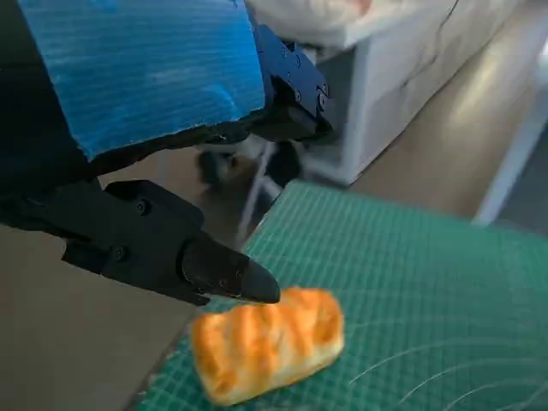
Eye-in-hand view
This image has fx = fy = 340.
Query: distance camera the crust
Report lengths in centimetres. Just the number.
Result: 20.2
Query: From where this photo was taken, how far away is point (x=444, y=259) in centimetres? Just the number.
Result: 33.9
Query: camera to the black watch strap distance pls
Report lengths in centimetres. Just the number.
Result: not in the image
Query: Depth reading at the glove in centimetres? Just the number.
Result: no glove visible
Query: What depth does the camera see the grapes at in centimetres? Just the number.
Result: grapes not found
